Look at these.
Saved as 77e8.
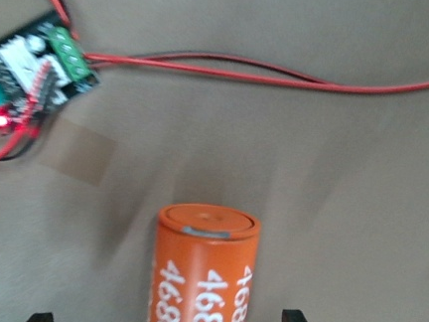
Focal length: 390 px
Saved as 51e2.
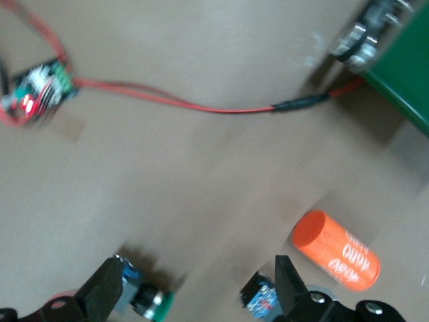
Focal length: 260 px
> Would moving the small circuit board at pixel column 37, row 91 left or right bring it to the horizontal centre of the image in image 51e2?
right
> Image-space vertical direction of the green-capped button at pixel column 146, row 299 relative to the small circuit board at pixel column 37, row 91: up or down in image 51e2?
down
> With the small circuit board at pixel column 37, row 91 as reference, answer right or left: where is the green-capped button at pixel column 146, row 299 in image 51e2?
right
